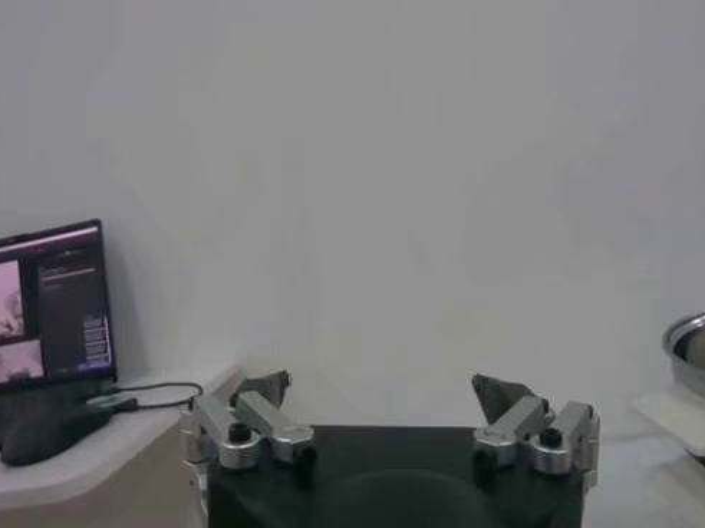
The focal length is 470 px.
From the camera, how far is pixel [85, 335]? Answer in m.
Around 0.696 metres

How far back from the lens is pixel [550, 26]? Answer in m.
Around 0.617 metres

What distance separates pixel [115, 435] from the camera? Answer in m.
Around 0.477 metres

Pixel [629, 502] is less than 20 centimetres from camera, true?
No

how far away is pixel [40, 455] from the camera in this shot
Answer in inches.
Around 17.4 inches

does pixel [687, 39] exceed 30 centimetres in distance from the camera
Yes

